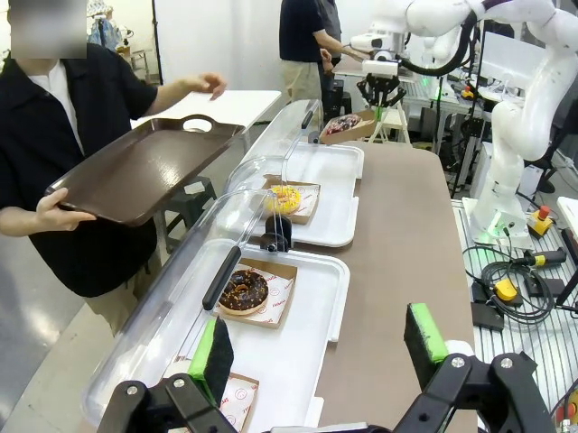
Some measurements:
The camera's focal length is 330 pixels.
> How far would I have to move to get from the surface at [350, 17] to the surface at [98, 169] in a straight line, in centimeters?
Estimated: 251.4 cm.
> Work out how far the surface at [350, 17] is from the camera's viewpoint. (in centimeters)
Estimated at 230.2 cm.
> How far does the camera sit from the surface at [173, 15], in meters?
1.858 m.
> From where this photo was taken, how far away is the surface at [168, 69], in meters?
Approximately 2.094 m.
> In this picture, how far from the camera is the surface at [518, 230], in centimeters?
Somewhere near 85.6 cm.
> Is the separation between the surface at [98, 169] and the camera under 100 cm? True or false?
true
